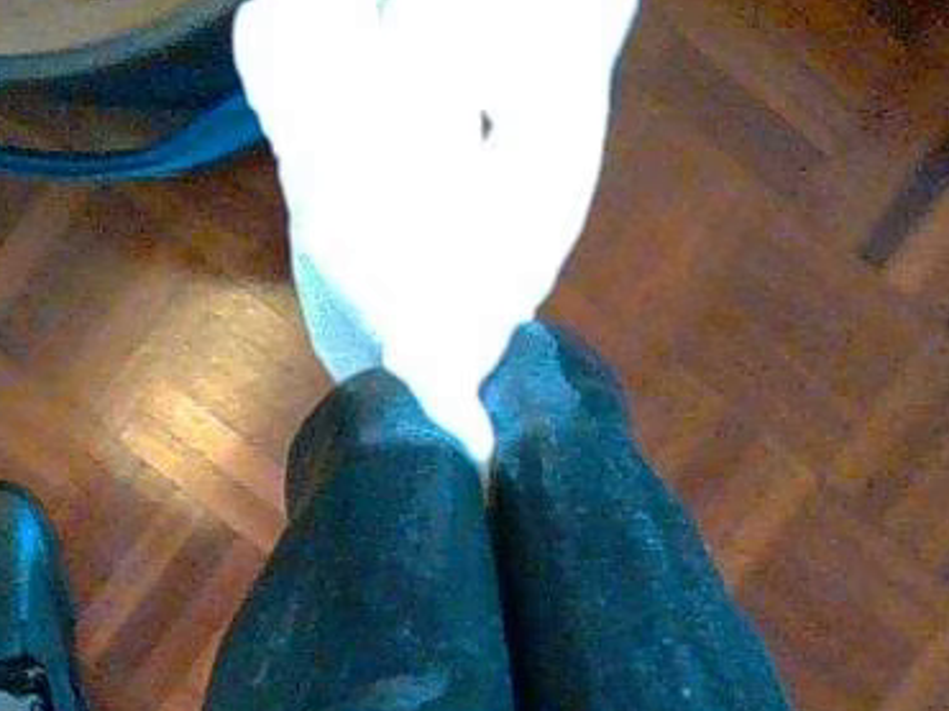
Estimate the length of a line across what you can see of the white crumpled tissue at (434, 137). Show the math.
Real span ≈ 3.3 cm
Edge pixels: (246, 94), (597, 175)
Span in pixels = √((597 - 246)² + (175 - 94)²) = 360 px
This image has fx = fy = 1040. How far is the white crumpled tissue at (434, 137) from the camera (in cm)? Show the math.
Distance from the camera = focal length · real span / span in pixels = 1040 · 3.3 / 360 = 9.5 cm
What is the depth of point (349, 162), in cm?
9.1
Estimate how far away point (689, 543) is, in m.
0.07
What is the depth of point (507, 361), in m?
0.09
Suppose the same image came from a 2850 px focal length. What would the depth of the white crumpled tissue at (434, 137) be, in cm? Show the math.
Distance from the camera = focal length · real span / span in pixels = 2850 · 3.3 / 360 = 26.1 cm
